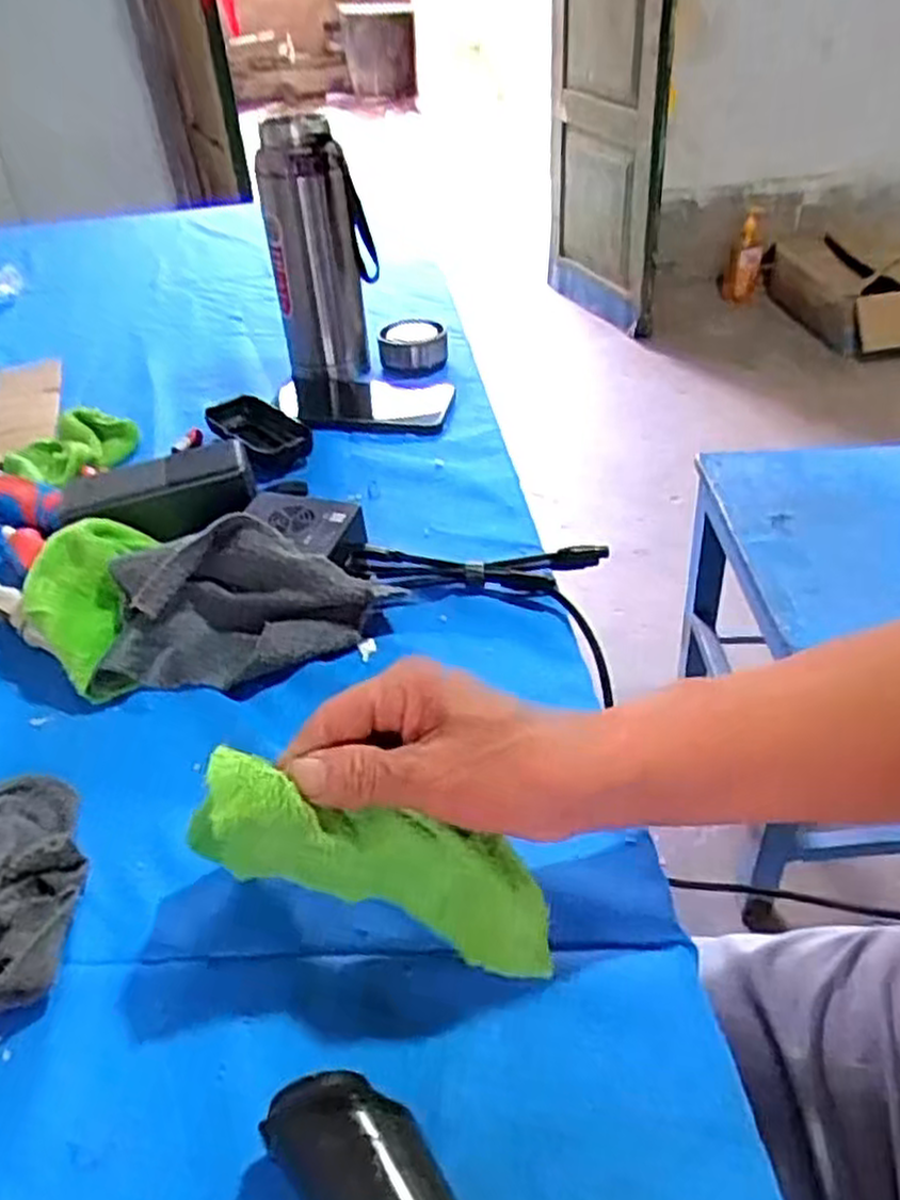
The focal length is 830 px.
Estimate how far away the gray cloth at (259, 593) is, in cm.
49.0
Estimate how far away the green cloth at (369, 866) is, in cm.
33.2
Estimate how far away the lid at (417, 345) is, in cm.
80.9
